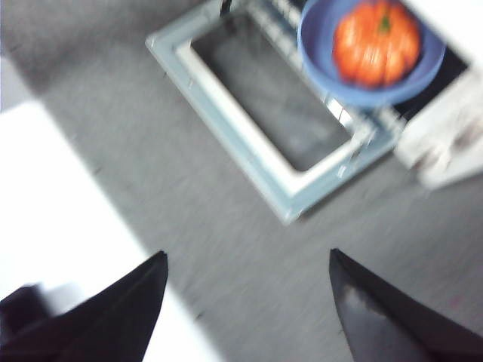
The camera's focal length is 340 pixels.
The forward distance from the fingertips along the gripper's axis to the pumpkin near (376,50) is 23.5 cm.
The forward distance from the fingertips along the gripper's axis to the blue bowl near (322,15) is 28.2 cm.
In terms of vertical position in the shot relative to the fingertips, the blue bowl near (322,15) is further up.
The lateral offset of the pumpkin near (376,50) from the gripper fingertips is 11.9 cm right.
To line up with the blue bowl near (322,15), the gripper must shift right.
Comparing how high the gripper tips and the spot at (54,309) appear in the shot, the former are higher.
